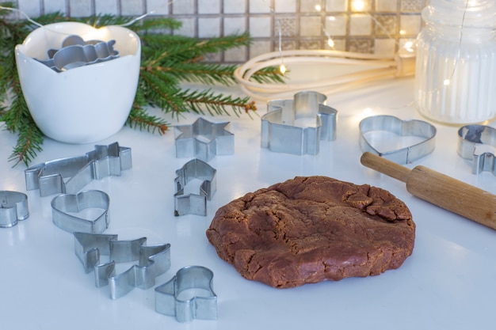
Would you say the white ceramic bowl is wider than 200 millimetres? Reply YES or NO.
Answer: NO
How far does the metal cookie cutter at [78, 170] extend at its longest? A rough figure will do. Spell it out.
Answer: One hundred one millimetres
I need the length of the ginger dough. A rough figure will do. Spell it out.
Answer: One hundred seventy-one millimetres
Find the depth of the white ceramic bowl. A rough figure will do. Spell it out.
Answer: One thousand one hundred seventy-one millimetres
Estimate the distance between the camera and the ginger dough. A rough figure will do. Spell it out.
Answer: One thousand fifteen millimetres
